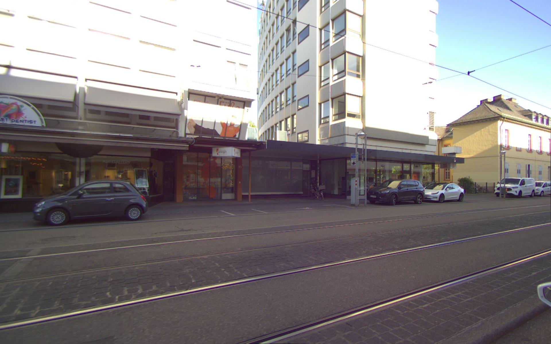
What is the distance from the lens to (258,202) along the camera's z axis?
1724 cm

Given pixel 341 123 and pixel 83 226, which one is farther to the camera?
pixel 341 123

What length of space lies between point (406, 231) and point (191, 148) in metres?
13.9

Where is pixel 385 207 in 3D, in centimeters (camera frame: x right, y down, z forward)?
(580, 172, 1513)

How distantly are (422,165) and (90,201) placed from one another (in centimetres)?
2930

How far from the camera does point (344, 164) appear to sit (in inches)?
872

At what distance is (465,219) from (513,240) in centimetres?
341

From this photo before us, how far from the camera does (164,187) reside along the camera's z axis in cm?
1753

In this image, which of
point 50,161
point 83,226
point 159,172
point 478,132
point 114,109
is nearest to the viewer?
point 83,226

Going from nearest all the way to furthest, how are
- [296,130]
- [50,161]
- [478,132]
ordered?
[50,161] < [296,130] < [478,132]

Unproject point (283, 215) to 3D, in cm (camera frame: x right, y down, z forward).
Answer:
(26, 164, 1166)

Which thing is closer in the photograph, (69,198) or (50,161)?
(69,198)

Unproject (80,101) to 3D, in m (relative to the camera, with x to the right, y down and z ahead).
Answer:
(-9.23, -3.29, 13.24)

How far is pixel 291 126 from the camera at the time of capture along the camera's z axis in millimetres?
30000

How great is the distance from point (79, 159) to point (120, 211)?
16.4 ft

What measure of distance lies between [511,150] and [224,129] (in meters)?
38.6

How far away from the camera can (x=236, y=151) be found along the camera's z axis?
16.1m

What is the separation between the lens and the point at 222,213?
1232 centimetres

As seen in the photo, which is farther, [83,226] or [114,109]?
[114,109]

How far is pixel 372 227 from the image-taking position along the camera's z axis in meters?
8.15

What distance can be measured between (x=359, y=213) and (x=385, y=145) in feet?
46.8

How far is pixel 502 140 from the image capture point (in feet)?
118

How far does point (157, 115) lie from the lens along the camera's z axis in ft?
46.2
